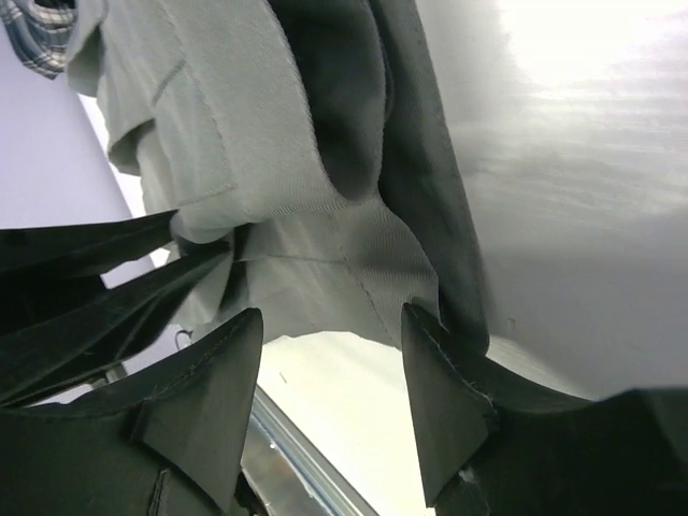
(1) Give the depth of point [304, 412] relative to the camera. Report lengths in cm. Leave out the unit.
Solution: 38.5
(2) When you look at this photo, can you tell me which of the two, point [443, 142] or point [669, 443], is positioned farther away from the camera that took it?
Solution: point [443, 142]
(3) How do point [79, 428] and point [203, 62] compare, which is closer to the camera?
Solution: point [79, 428]
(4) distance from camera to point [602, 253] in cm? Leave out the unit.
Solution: 9.9
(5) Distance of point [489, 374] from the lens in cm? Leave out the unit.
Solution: 8.5
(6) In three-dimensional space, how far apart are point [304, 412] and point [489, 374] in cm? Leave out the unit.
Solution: 32.8
